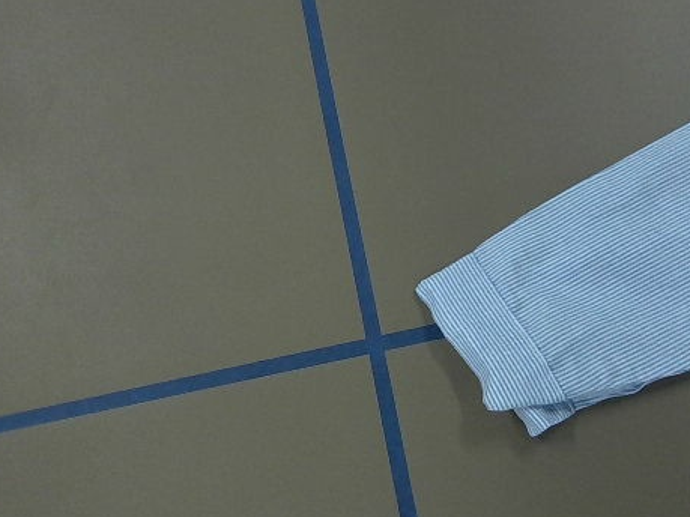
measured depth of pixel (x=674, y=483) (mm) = 387
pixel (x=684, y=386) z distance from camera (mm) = 400
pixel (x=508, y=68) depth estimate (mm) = 467
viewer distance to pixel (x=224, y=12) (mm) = 510
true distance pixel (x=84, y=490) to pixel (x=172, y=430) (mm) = 64
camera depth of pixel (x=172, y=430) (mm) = 439
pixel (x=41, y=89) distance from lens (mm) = 516
